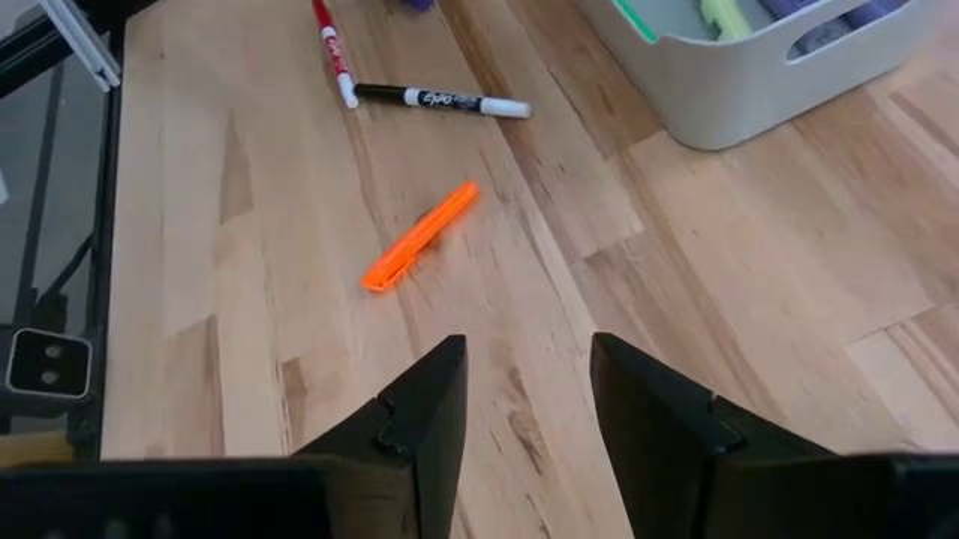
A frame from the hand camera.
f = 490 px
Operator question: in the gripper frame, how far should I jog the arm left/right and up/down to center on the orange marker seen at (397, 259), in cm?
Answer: Left 6.2cm and down 3.7cm
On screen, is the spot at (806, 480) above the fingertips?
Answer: No
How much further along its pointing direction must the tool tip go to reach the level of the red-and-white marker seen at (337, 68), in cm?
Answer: 29.8cm
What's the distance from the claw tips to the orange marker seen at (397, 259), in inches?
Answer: 7.2in
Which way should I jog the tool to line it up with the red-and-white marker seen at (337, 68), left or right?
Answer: Left
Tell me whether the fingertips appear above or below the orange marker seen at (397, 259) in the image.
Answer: Below
